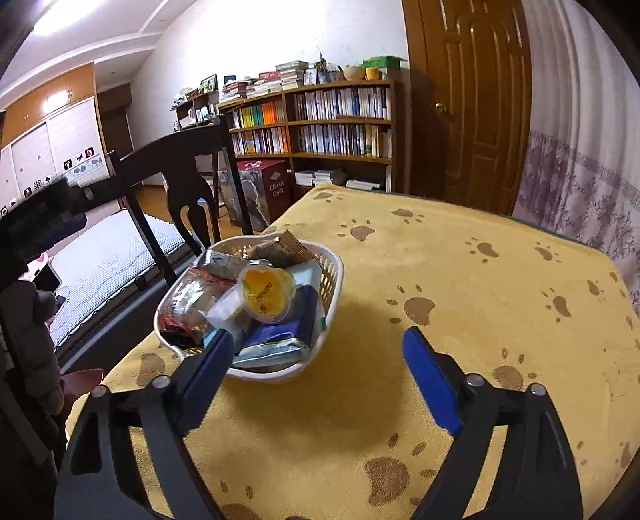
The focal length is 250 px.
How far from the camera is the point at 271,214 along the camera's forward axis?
6.056 ft

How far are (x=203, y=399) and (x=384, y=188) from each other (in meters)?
1.722

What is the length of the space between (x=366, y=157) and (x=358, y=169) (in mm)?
236

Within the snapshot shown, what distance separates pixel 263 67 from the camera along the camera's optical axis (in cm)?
161.9

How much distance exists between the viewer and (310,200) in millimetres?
496

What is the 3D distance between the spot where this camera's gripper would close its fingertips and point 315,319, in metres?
0.056

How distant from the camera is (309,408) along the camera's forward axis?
19.5 centimetres

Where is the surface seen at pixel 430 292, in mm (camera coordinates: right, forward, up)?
(144, 293, -37)

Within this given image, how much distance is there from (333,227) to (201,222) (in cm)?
49.4

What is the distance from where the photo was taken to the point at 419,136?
139.7 cm

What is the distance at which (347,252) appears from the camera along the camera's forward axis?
1.197ft

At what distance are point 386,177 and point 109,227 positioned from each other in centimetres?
229.9

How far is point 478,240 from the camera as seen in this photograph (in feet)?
1.201

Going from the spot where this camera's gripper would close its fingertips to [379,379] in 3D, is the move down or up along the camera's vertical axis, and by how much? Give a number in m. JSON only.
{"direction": "down", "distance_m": 0.075}

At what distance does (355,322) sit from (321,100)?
167.8 cm

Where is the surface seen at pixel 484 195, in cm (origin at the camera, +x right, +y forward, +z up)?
(112.7, 134.2, 45.7)

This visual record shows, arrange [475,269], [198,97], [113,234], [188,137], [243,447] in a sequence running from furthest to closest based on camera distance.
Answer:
[198,97] → [113,234] → [188,137] → [475,269] → [243,447]

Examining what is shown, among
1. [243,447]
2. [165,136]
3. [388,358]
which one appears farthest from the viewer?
[165,136]

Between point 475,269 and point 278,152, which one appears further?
point 278,152

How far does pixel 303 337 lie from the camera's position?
164 millimetres

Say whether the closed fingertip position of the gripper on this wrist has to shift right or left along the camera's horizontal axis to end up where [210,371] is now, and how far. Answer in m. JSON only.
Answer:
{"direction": "left", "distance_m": 0.044}

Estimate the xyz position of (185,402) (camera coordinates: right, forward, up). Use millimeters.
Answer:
(-44, 64, -46)

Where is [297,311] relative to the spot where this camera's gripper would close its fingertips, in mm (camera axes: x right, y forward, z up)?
(-17, 51, 1)

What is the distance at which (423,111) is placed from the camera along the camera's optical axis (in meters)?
1.274

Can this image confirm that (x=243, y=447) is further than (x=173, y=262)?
No

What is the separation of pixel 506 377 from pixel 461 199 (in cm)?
161.1
